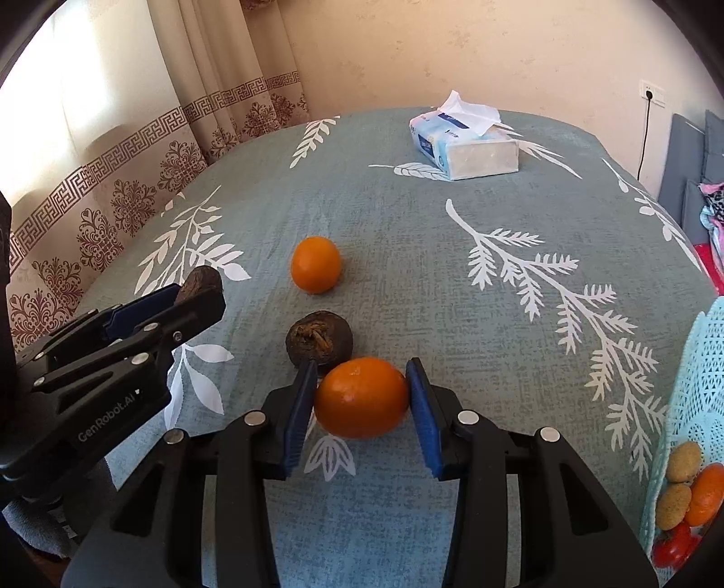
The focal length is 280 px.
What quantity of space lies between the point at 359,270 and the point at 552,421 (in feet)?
0.546

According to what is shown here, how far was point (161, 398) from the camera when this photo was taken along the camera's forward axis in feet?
0.238

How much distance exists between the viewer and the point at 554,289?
6.30 inches

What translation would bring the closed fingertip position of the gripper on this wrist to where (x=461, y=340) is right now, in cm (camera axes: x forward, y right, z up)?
(2.5, 5.9, 1.1)

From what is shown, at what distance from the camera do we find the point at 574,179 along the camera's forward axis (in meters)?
0.238

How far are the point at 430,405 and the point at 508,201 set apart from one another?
0.748 ft

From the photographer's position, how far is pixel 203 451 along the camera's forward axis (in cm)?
6.4

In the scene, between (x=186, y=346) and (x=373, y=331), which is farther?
(x=186, y=346)

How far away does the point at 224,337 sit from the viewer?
0.635ft

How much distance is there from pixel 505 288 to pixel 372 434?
130 millimetres

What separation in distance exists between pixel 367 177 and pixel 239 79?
24.96 inches

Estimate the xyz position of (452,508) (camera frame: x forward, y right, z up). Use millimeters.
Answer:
(96, 43, -98)

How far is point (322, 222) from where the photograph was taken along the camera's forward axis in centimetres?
26.1

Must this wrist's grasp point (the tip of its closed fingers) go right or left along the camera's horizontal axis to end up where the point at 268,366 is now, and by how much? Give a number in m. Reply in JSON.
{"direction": "left", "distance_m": 0.060}

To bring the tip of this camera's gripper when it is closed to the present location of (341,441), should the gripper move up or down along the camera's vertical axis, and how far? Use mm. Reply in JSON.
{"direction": "down", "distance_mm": 39}

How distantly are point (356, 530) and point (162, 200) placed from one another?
0.674 m

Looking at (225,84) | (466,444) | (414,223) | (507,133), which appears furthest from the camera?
(225,84)

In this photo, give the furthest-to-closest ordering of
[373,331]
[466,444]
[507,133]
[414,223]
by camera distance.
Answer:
1. [507,133]
2. [414,223]
3. [373,331]
4. [466,444]

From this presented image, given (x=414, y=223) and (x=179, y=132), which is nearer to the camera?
(x=414, y=223)

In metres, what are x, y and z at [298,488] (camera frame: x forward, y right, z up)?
(0.117, -0.031, -0.099)

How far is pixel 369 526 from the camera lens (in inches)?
3.85

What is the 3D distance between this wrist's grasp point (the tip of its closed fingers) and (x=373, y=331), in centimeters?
4.7

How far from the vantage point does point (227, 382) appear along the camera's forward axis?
0.548 feet

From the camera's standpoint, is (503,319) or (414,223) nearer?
(503,319)

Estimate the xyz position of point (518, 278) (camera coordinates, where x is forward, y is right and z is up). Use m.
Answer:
(0.173, 0.112, 0.013)

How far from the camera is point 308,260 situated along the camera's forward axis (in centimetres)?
18.8

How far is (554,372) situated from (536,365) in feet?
0.041
